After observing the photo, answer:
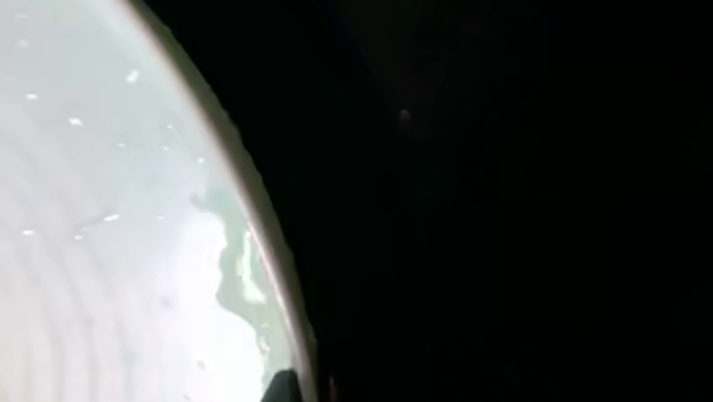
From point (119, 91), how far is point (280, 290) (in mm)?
38

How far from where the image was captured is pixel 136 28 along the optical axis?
8.8 cm

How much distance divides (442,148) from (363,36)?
0.059ft

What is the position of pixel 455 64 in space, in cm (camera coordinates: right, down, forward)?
(1.3, -1.8, 8.4)

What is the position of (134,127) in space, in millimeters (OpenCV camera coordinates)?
(-33, -11, 93)

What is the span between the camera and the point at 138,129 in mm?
93

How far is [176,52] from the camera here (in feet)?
0.29

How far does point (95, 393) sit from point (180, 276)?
0.099 ft

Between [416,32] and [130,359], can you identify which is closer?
[416,32]

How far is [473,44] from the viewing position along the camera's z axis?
84 mm

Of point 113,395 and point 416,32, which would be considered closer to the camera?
point 416,32

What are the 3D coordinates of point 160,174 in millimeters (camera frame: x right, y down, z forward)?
(-30, -4, 95)

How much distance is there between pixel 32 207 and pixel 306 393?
2.22 inches

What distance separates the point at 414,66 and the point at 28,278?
0.07m

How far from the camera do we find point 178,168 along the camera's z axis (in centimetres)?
9.4

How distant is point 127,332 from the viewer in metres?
0.10

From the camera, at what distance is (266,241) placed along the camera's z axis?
0.296 ft

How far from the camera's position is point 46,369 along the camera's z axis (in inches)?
4.36

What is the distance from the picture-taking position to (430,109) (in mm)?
84
